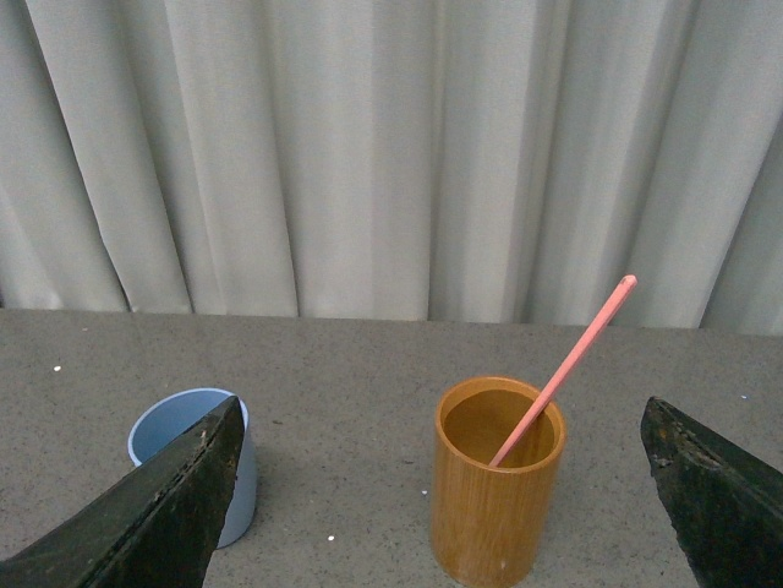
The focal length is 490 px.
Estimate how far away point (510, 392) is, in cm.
34.2
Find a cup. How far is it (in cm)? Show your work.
Pixel: (487, 508)
Opposite edges: (433, 480), (553, 484)
Size in the image = sqrt((553 - 433)**2 + (484 - 480)**2) = 120 px
Physical size ~ 7.5 cm
Distance from the camera = focal length * physical size / size in the image = 490 * 7.5 / 120 = 30.6 cm
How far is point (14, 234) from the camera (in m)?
0.61
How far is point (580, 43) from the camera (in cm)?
50.7
